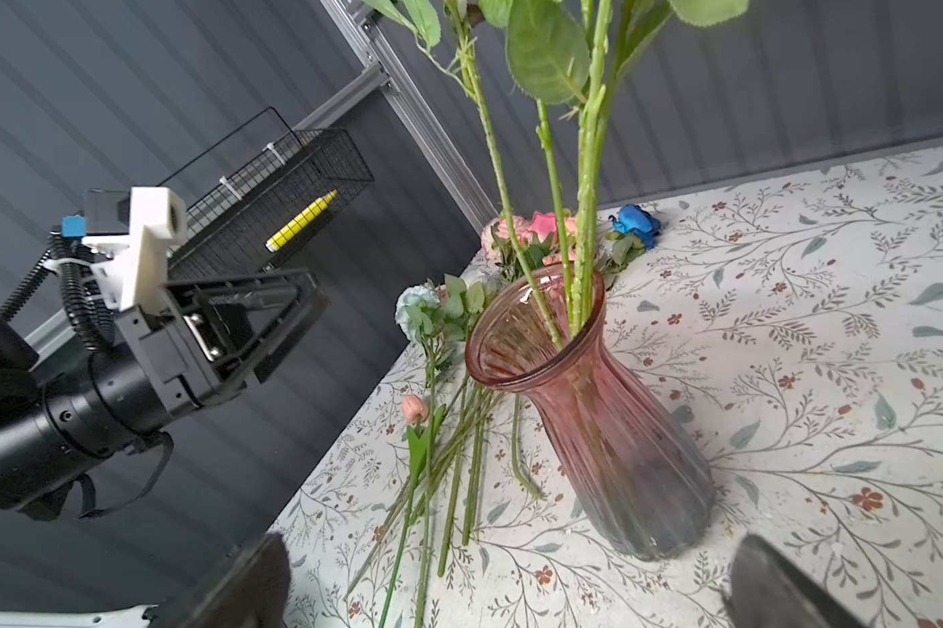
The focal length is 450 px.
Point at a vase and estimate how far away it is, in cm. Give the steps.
Location: (633, 461)
Edges: (512, 285), (667, 556)
Size in the image = sqrt((667 - 512)**2 + (556 - 285)**2) = 312 px
Actual size ~ 22.0 cm
Depth = focal length * actual size / size in the image = 450 * 22.0 / 312 = 31.7 cm
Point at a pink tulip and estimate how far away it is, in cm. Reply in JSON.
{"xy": [413, 405], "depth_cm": 64.6}
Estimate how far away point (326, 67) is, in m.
0.814
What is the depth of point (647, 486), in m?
0.310
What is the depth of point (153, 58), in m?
0.649
